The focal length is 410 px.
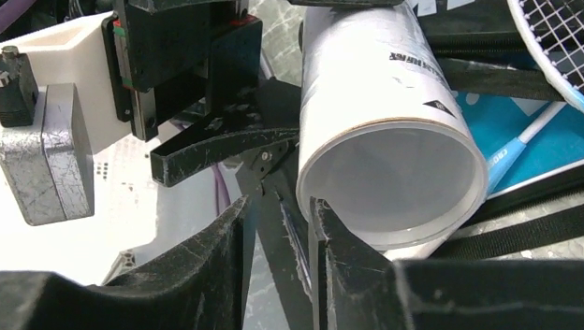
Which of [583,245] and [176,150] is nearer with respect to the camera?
[176,150]

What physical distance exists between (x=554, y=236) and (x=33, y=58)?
1.012 ft

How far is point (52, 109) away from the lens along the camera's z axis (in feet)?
0.466

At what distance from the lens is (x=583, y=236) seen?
0.257 m

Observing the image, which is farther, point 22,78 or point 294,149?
point 294,149

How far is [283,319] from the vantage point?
0.458m

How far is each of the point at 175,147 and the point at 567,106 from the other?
0.808 feet

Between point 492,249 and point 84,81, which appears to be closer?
point 84,81

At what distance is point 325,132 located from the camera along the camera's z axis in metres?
0.135

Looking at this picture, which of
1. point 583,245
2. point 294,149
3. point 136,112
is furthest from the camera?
point 294,149

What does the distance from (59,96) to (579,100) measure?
0.264 meters

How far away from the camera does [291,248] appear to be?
0.459 m

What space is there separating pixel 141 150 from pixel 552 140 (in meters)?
0.675

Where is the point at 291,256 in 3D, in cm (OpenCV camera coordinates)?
(0.0, 10.2, 45.7)

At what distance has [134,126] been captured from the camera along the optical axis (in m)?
0.201

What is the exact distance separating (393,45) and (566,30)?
156 millimetres

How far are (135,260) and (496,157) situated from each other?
0.700 m

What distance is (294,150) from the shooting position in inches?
19.05

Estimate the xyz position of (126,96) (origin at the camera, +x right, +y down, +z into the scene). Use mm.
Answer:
(-76, -31, 186)

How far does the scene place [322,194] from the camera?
15.3 cm

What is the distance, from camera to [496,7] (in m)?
0.289

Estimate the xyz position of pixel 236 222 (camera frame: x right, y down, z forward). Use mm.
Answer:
(-16, 17, 117)

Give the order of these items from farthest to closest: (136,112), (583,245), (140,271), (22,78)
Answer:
(583,245) > (136,112) > (22,78) > (140,271)
